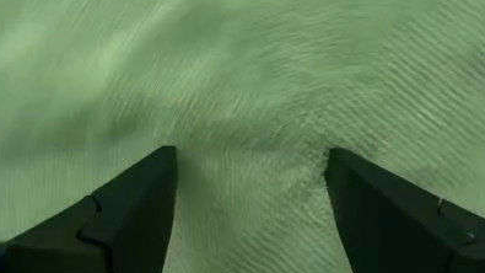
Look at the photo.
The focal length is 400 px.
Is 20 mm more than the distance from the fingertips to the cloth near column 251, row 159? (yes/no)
Yes

